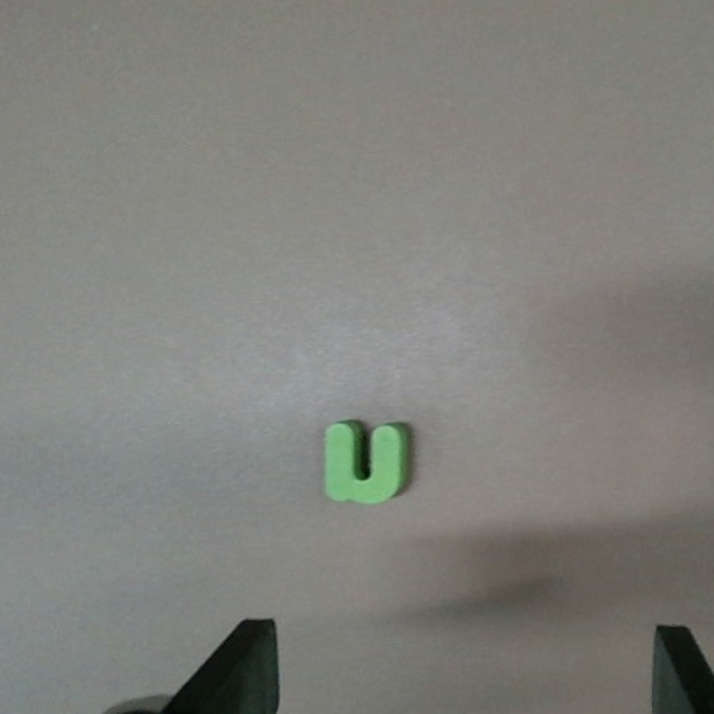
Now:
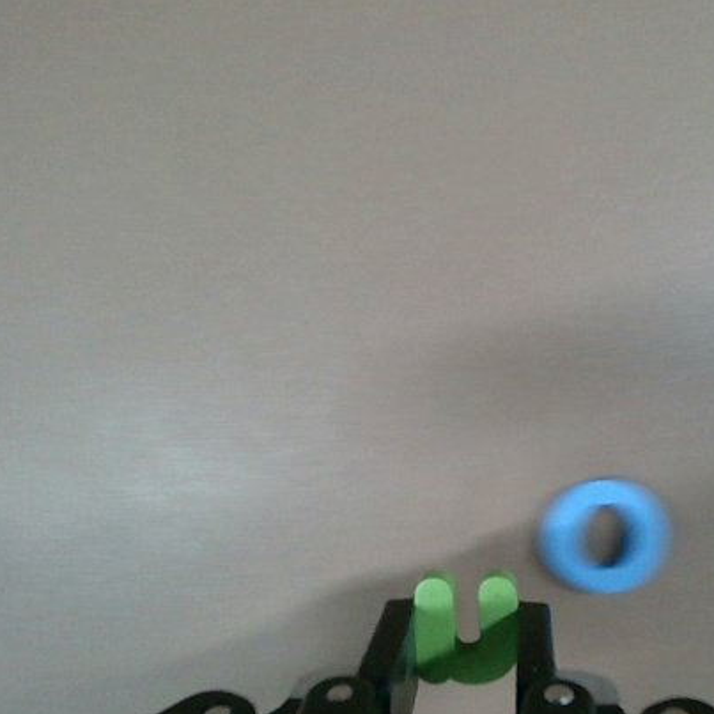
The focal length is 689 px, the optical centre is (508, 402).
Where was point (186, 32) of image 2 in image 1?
out of view
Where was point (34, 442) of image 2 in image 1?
[288, 214]
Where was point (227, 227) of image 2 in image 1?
[474, 14]
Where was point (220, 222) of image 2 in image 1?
[468, 8]
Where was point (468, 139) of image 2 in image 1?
out of view
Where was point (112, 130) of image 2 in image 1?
out of view
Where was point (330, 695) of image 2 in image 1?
on the gripper
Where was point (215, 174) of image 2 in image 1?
out of view
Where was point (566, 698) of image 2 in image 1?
on the gripper
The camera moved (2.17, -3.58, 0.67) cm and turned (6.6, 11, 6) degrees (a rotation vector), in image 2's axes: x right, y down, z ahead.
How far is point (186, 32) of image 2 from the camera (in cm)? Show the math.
Same point in image 1: out of view, so can't triangulate
Estimated depth ≈ 19.6 cm
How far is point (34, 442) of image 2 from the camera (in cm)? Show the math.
Same point in image 1: (288, 214)
Lens distortion: small
With the camera's turn undone = (288, 214) rotated by (-6.6, -11, -6) degrees = (122, 317)
Disparity in y = 317 − 442 = -125 px
Pixels from centre = 317 − 402 = -85 px
Depth = (focal length × move down − pixels from centre × move ahead) ÷ disparity = (689 × (-3.58) − (-85) × 0.67) ÷ (-125) = (-2466.62 − (-56.95)) ÷ (-125) = -2409.67 ÷ (-125) = 19.3 cm
